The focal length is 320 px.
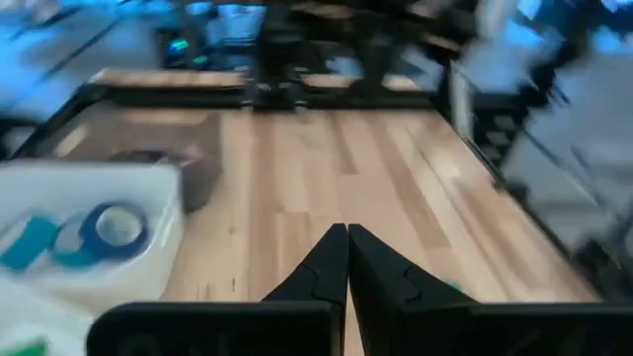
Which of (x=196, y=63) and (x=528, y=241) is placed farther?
(x=196, y=63)

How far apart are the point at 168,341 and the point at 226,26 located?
326.8cm

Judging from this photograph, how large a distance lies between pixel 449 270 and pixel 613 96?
11.268 ft

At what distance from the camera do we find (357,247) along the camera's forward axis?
87mm

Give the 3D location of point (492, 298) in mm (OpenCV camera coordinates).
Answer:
(195, 132, 358)

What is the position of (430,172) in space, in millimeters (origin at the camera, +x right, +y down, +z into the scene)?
(186, -15, 532)

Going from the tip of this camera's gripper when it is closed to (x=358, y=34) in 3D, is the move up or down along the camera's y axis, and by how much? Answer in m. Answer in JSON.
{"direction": "up", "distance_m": 0.155}

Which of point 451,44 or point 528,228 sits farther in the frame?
point 528,228

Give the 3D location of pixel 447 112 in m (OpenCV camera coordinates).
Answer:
(0.277, -0.148, 0.686)

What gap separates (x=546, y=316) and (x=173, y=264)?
0.384 m

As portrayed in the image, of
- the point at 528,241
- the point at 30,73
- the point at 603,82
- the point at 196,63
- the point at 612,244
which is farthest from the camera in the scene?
the point at 603,82

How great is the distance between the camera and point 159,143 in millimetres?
495

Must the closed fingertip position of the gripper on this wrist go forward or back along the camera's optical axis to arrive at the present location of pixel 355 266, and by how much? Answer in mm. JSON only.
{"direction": "back", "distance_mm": 22}

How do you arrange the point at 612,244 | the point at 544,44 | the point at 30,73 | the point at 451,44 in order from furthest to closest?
the point at 30,73 > the point at 544,44 > the point at 612,244 > the point at 451,44

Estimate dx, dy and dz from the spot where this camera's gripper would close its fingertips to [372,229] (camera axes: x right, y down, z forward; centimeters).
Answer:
(6.1, 4.5, 31.5)

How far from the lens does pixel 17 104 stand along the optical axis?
214.9cm

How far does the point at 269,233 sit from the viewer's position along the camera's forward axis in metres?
0.406

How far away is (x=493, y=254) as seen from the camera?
15.98 inches

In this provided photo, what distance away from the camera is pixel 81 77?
8.306ft

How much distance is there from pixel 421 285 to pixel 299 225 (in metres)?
0.361

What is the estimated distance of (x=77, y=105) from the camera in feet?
1.940

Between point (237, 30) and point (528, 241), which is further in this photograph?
point (237, 30)

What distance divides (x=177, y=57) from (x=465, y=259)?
2.396 meters

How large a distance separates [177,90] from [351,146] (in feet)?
1.256

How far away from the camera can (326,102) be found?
2.177 feet

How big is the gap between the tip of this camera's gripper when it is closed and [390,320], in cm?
4.7

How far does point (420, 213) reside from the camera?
1.497 ft
